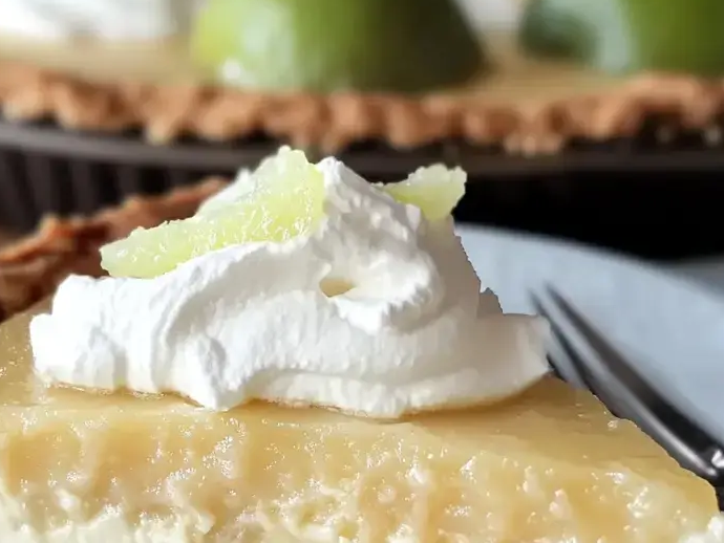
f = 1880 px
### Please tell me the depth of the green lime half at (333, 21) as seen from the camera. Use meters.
~0.330 m

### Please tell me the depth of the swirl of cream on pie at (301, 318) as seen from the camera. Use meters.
~0.231 m

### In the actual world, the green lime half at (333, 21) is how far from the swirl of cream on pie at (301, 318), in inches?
~4.5 in

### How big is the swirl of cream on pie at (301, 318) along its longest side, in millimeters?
~62 mm

